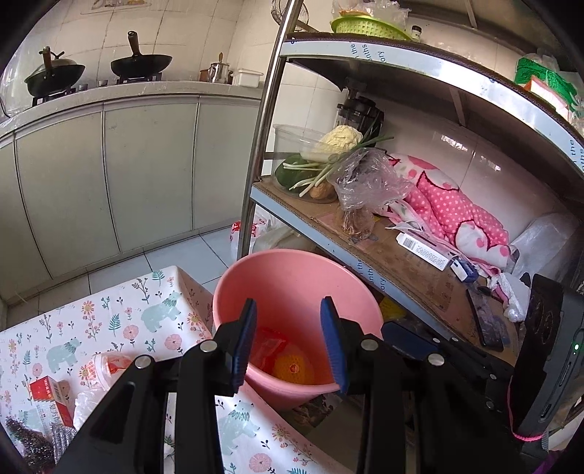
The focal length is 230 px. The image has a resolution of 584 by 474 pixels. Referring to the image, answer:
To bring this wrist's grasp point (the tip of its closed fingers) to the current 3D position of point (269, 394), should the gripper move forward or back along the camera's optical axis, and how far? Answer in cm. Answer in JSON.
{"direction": "forward", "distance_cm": 11.0}

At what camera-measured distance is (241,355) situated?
8.1 cm

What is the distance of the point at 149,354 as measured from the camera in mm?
204

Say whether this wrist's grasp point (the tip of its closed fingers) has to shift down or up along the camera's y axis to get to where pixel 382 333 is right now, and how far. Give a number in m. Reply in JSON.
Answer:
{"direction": "down", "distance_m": 0.036}

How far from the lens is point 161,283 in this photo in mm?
280

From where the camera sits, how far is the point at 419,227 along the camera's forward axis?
503 millimetres

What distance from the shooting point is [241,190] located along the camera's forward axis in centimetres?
117.2

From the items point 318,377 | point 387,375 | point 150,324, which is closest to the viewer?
point 387,375

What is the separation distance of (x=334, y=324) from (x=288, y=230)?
1.861ft

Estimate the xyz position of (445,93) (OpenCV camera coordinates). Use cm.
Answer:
(31.4, -31.3, 29.0)

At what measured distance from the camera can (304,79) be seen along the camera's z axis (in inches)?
30.94

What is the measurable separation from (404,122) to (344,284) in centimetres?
59.7

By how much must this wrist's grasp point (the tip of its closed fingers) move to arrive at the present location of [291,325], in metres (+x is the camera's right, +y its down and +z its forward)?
(0.001, 0.119, 0.299)

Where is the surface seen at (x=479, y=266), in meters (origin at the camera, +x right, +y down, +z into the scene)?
(0.508, 0.050, 0.445)

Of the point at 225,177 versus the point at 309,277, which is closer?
the point at 309,277

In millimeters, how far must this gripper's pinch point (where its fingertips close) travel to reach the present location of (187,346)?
175

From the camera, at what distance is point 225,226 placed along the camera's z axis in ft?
4.059

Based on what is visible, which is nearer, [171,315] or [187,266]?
[171,315]

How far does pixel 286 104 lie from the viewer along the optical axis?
899mm

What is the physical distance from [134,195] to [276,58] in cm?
74.5

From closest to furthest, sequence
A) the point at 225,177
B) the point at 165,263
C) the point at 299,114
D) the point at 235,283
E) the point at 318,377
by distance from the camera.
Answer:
the point at 235,283
the point at 318,377
the point at 299,114
the point at 165,263
the point at 225,177

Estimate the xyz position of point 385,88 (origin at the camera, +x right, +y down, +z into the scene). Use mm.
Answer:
(324, -545, 570)

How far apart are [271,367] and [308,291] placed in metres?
0.162

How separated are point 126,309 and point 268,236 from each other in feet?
1.508

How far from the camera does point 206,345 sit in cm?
7.8

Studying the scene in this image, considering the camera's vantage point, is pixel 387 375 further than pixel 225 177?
No

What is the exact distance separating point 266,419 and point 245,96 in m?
1.095
